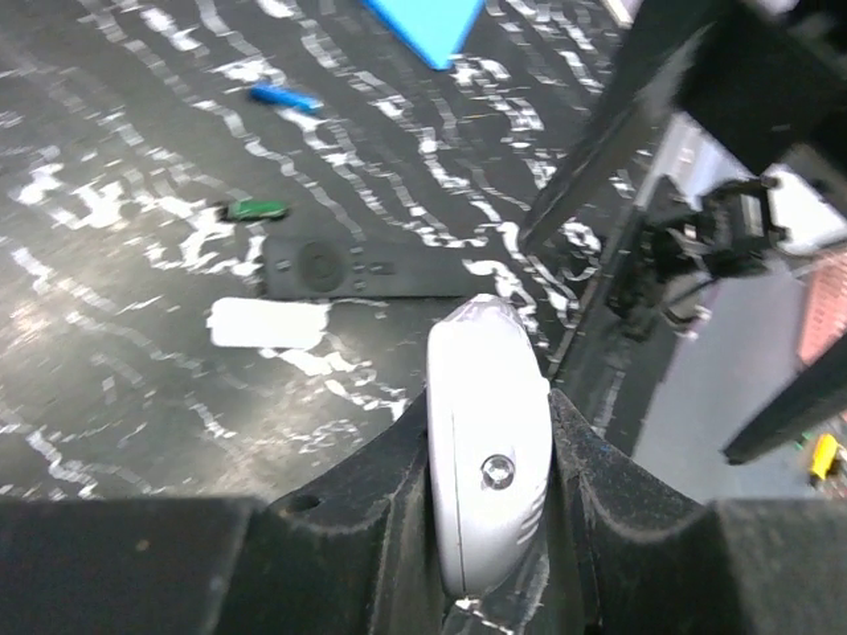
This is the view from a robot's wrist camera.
| true width of the small white lid | 1.1 inches. |
| the small white lid max extent | 2.7 inches. |
